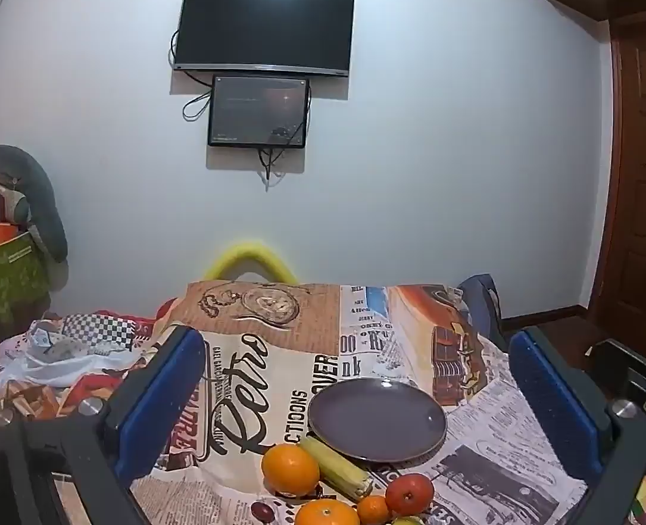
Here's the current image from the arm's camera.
Query: is the camera less than 18 in away from the point at <461, 321>
(A) No (B) Yes
Result: (A)
Query: How far is the red tomato-like fruit at <409, 494> away from the dark grape at <264, 512>?
(A) 6 in (B) 12 in (C) 3 in
Result: (A)
Query: Compute the depth of the dark grape at <264, 512> in camera coordinates.
(A) 7 in (B) 13 in (C) 4 in
Result: (B)
Query: How far off is the small tangerine at <374, 509> from the dark purple plate at <377, 419>?
(A) 7 in (B) 4 in (C) 2 in
Result: (A)
Query: Work out how much farther the point at <146, 315> lies from the camera than the tablecloth at <250, 377> does.
(A) 39 in (B) 140 in (C) 20 in (D) 74 in
Result: (A)
Query: How far into the scene is the TV at <265, 25>, counting from the camera?
(A) 49 in (B) 31 in
Result: (A)
Query: Let me know the depth of the red tomato-like fruit at <409, 494>.
(A) 4 in (B) 12 in (C) 8 in (D) 6 in
Result: (B)
Query: Between the dark purple plate at <377, 419> and the point at <449, 226>, what's closest to the camera?
(A) the point at <449, 226> (B) the dark purple plate at <377, 419>
Result: (B)
